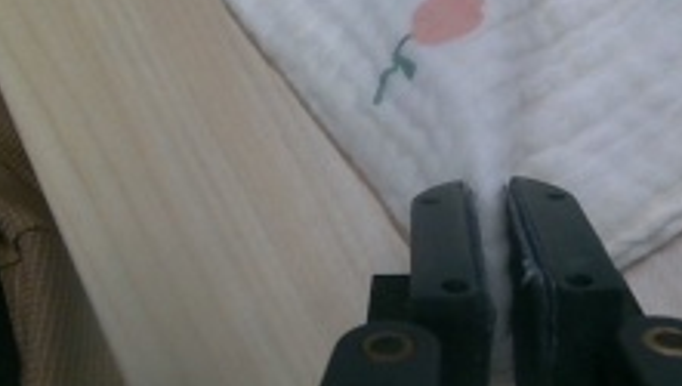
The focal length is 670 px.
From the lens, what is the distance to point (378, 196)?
12.7 centimetres

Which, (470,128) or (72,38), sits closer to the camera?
(470,128)

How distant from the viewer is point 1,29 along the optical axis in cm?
17.3

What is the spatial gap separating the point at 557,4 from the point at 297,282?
0.254ft

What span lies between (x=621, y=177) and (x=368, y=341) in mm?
56

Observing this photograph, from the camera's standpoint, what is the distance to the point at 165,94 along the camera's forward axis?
0.151 metres

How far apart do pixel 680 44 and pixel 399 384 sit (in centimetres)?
9.9

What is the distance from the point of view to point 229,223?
0.133 metres

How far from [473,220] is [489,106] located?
30 millimetres

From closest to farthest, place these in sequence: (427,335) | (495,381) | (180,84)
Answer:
(427,335), (495,381), (180,84)

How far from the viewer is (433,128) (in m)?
0.117

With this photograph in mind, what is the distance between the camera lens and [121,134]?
149mm

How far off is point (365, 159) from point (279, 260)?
0.025m

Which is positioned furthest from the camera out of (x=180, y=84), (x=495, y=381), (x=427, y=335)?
(x=180, y=84)

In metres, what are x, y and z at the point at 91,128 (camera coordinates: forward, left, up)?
(0.152, 0.053, 0.014)

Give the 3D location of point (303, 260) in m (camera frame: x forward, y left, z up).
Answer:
(0.126, 0.006, -0.013)

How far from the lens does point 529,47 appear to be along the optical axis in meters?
0.131

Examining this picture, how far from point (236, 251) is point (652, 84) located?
86mm

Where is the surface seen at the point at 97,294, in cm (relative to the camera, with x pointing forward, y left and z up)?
(13.4, 4.5, -1.9)

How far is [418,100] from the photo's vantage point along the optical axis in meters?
0.129

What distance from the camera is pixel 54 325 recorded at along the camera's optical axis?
0.703ft

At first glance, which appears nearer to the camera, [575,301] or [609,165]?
[575,301]

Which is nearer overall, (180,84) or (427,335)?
(427,335)
